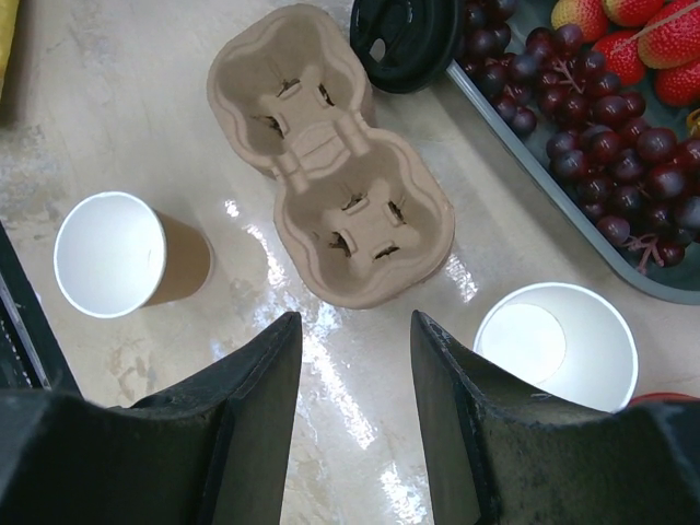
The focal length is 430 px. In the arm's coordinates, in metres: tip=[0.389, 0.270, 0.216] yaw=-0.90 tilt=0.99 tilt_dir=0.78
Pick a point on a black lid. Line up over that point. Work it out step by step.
Black lid: at (408, 38)
Spot straight below the gripper: (398, 316)
Offset right in the picture ≈ 0.014 m
Offset up in the picture ≈ 0.180 m
Picture right, in the arm's axes = (cos(yaw), sin(yaw)) = (cos(-0.90), sin(-0.90)) = (0.622, -0.783)
Picture up, in the arm's axes = (-sin(yaw), cos(yaw)) = (0.783, 0.622)
Move = offset right × picture right + offset up × picture up = 0.014 × (0.622, -0.783) + 0.180 × (0.783, 0.622) = (0.150, 0.101) m
Goal = tip + move = (0.389, 0.270) + (0.150, 0.101) = (0.539, 0.371) m
Length of the move = √(0.150² + 0.101²) = 0.181 m
Lined up to begin with (within 0.02 m)? 0.181 ≥ 0.02, so no
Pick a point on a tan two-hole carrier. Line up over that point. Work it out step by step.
Tan two-hole carrier: at (327, 165)
Spot straight below the gripper: (398, 316)
Offset right in the picture ≈ -0.039 m
Offset up in the picture ≈ 0.099 m
Picture right, in the arm's axes = (cos(yaw), sin(yaw)) = (cos(-0.90), sin(-0.90)) = (0.622, -0.783)
Picture up, in the arm's axes = (-sin(yaw), cos(yaw)) = (0.783, 0.622)
Move = offset right × picture right + offset up × picture up = -0.039 × (0.622, -0.783) + 0.099 × (0.783, 0.622) = (0.053, 0.092) m
Goal = tip + move = (0.389, 0.270) + (0.053, 0.092) = (0.442, 0.362) m
Length of the move = √(0.053² + 0.092²) = 0.106 m
Lined up to begin with (within 0.02 m)? 0.106 ≥ 0.02, so no
